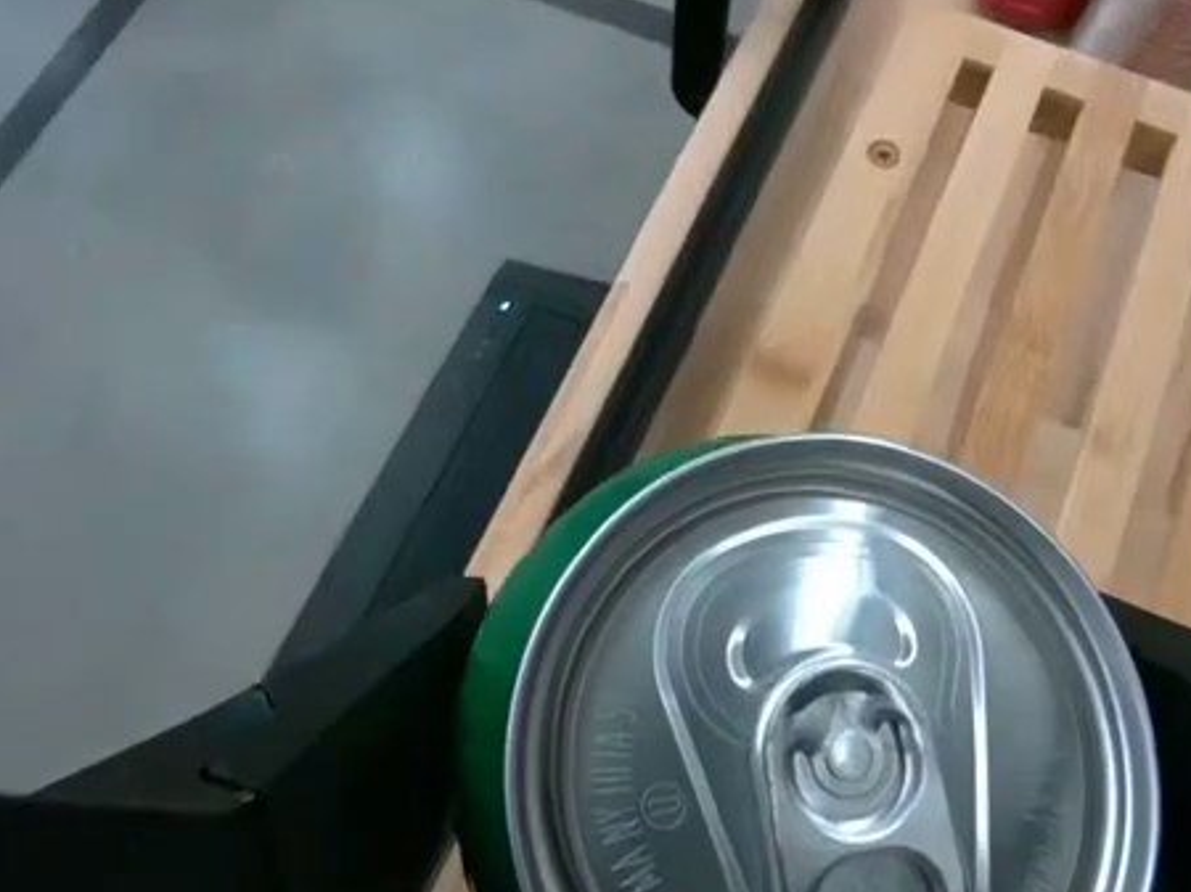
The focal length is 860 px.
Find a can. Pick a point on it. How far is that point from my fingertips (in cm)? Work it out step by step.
Where the fingertips would meet: pixel (759, 617), depth ≈ 11.0 cm
Can: pixel (824, 734), depth ≈ 7.3 cm
Forward = object depth - fingertip depth = 7.3 - 11.0 = -3.7 cm
Right of the fingertips ≈ 0.2 cm
Down from the fingertips ≈ 0.4 cm
Distance = sqrt(forward^2 + right^2 + down^2) = sqrt((-3.7)^2 + 0.2^2 + 0.4^2) = 3.7 cm
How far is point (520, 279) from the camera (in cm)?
71.5
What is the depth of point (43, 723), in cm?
116.6
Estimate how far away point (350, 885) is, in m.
0.072
